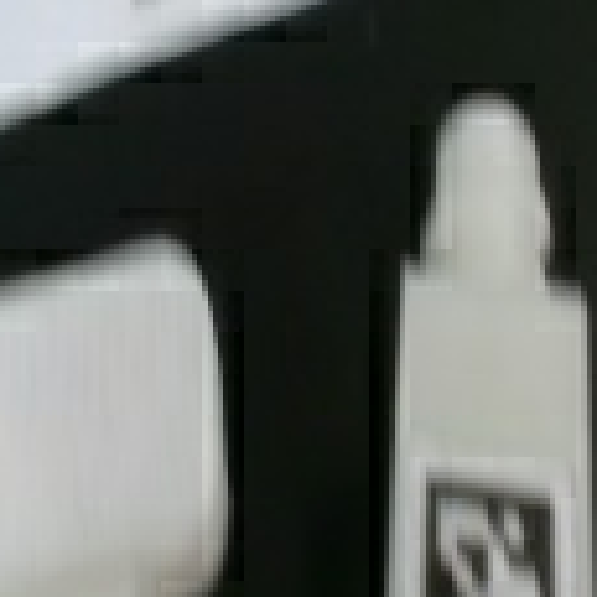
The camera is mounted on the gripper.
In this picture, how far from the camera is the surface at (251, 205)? About 17.2cm
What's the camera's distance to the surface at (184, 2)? About 18.8cm
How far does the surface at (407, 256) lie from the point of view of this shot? About 16.6cm
